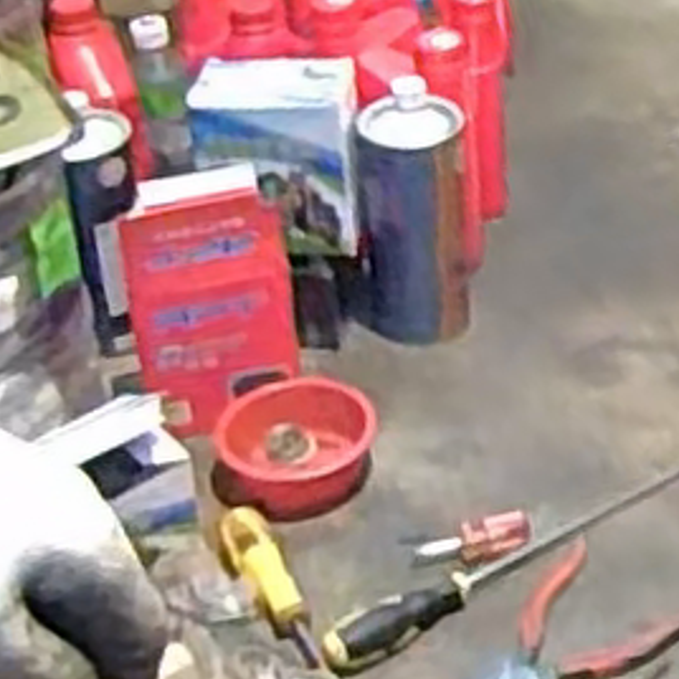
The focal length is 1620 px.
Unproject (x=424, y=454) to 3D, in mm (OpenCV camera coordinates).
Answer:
(69, 92, 1303)

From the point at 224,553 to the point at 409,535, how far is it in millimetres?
137

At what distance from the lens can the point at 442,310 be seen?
141.6cm

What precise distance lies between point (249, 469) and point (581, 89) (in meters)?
0.779

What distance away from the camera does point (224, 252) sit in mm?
1237

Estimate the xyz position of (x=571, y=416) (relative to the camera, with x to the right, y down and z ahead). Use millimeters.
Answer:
(188, 63, 1307)

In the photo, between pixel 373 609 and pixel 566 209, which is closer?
pixel 373 609

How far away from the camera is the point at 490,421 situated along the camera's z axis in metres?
1.331

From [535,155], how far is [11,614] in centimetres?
132.6

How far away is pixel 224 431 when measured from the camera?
1.297m

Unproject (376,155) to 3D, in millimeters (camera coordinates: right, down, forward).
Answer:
(31, -153, 1340)

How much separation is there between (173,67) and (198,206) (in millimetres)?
359

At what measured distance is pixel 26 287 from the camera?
1156 millimetres

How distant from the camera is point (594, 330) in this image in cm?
140.4

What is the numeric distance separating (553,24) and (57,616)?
66.62 inches

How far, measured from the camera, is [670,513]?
1.209m

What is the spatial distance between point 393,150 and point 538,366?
8.85 inches

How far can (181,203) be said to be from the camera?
121.8 cm

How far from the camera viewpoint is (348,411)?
130.4cm
